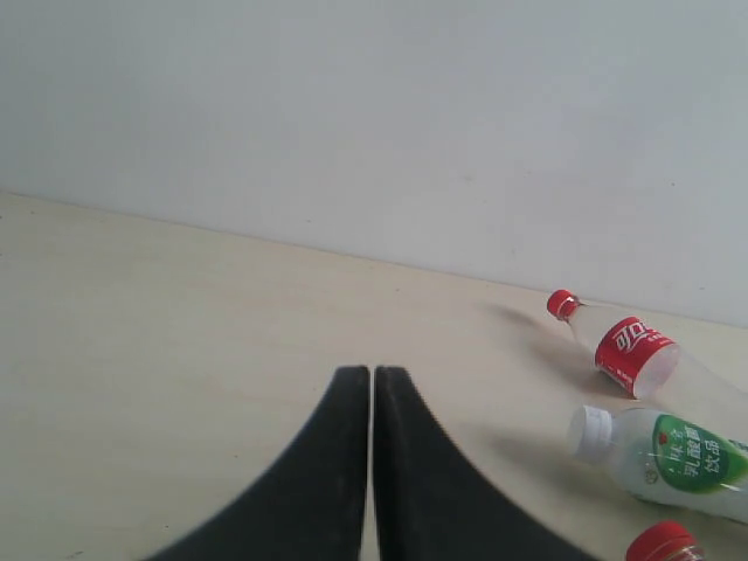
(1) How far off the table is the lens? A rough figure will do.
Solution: The camera is at 293 millimetres.
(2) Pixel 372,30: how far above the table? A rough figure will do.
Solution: Its height is 258 millimetres.
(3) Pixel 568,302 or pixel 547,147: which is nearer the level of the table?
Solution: Pixel 568,302 is lower.
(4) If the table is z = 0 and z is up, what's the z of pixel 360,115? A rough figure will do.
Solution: It's 172 millimetres up.
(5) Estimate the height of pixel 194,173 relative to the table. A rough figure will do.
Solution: Its height is 70 millimetres.
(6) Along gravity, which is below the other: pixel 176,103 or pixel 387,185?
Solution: It's pixel 387,185.
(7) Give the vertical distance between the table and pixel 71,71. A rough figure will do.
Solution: Its height is 156 millimetres.
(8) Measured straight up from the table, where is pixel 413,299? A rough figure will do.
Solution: It's 0 millimetres up.
